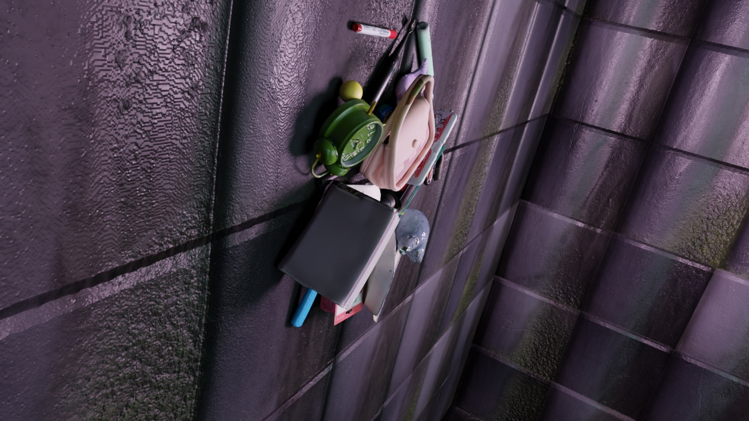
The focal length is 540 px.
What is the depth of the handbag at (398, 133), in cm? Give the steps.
Edges: (434, 80), (371, 182)
True size across the line of sight ≈ 24.0 cm
Apparent size = sqrt((434 - 371)^2 + (182 - 80)^2) = 120 px
Depth = focal length * true size / apparent size = 540 * 24.0 / 120 = 108.0 cm
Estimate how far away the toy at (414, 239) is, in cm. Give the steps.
Edges: (420, 211), (408, 258)
True size across the line of sight ≈ 12.4 cm
Apparent size = sqrt((420 - 408)^2 + (258 - 211)^2) = 49 px
Depth = focal length * true size / apparent size = 540 * 12.4 / 49 = 136.7 cm
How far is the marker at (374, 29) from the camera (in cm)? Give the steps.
Edges: (351, 27), (397, 35)
True size across the line of sight ≈ 8.3 cm
Apparent size = sqrt((397 - 351)^2 + (35 - 27)^2) = 47 px
Depth = focal length * true size / apparent size = 540 * 8.3 / 47 = 95.4 cm
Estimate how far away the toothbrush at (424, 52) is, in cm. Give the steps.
Edges: (422, 21), (426, 74)
True size across the line of sight ≈ 11.9 cm
Apparent size = sqrt((426 - 422)^2 + (74 - 21)^2) = 53 px
Depth = focal length * true size / apparent size = 540 * 11.9 / 53 = 121.2 cm
